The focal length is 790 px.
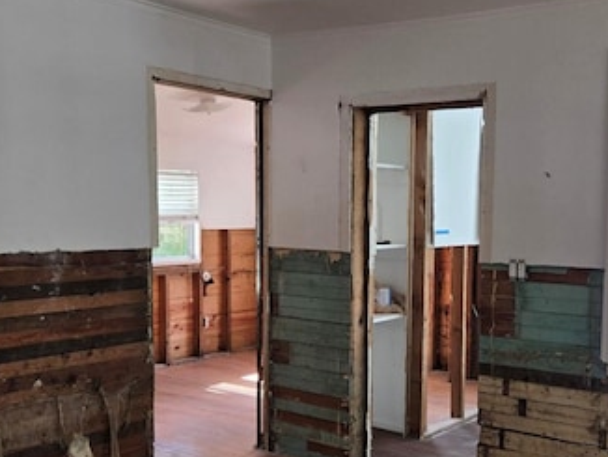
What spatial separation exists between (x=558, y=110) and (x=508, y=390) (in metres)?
1.33

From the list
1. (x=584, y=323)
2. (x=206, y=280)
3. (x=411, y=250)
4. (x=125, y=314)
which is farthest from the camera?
(x=206, y=280)

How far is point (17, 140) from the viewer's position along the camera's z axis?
3.59m

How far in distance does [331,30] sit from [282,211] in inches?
41.2

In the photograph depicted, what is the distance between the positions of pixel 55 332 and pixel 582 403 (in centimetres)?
240

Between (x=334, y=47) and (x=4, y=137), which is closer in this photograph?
(x=4, y=137)

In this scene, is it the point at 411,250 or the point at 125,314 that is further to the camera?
the point at 411,250

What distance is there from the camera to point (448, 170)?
17.1 feet

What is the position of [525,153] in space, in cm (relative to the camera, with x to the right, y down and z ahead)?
(103, -35, 360)

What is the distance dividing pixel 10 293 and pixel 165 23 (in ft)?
5.00

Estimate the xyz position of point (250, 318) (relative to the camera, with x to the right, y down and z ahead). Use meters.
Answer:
(-0.54, 0.94, 8.35)

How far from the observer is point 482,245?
3734 millimetres

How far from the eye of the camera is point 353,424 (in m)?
4.35

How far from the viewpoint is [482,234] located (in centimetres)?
375

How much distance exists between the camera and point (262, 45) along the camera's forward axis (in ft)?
15.2

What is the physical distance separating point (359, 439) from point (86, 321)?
161 cm

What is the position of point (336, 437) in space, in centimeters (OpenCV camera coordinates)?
(18, 118, 439)

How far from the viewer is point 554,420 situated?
11.3 feet

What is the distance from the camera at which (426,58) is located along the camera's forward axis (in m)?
4.02

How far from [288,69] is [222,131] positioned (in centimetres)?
334

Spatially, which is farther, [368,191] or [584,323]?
[368,191]

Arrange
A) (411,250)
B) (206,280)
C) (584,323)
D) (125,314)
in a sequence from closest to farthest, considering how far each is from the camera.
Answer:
(584,323) → (125,314) → (411,250) → (206,280)

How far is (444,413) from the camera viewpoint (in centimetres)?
557
